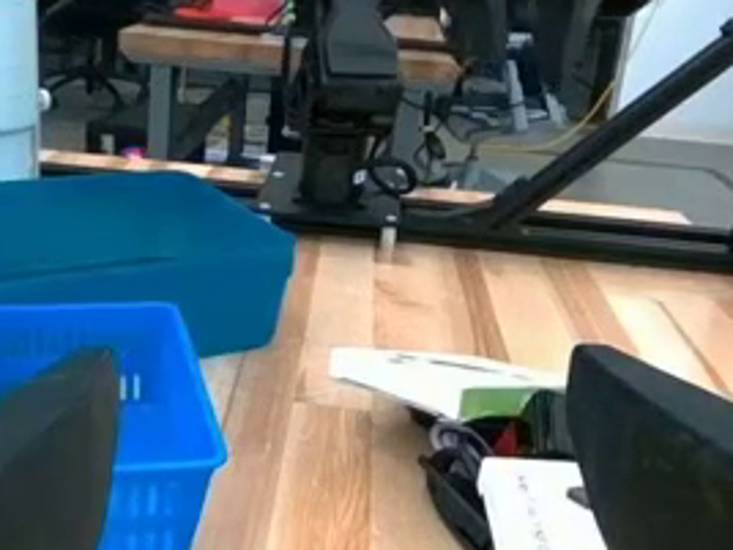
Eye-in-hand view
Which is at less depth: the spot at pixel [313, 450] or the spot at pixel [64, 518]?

That's the spot at pixel [64, 518].

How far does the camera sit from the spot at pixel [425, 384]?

Looks like 42.2 centimetres.

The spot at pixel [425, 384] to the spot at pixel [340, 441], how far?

Looks like 7.1 centimetres.

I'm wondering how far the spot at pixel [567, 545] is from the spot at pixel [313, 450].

The distance is about 16.1 centimetres.

